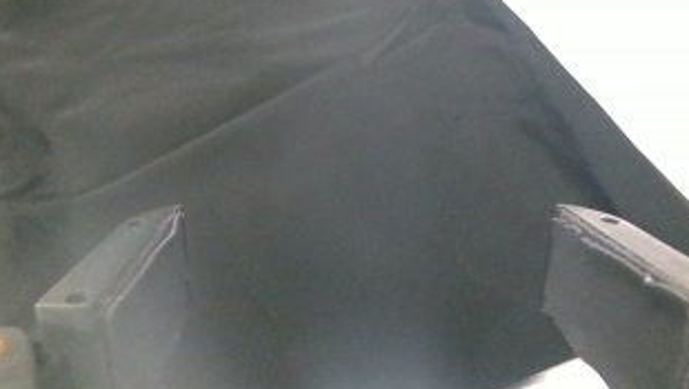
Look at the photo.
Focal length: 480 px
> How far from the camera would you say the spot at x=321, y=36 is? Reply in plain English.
About 20.7 centimeters from the camera.
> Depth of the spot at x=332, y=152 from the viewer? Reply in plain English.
I'd say 18.1 centimeters.
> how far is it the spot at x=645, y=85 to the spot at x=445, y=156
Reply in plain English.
Best guess: 7.1 centimeters.
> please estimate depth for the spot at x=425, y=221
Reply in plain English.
Depth: 16.8 centimeters.
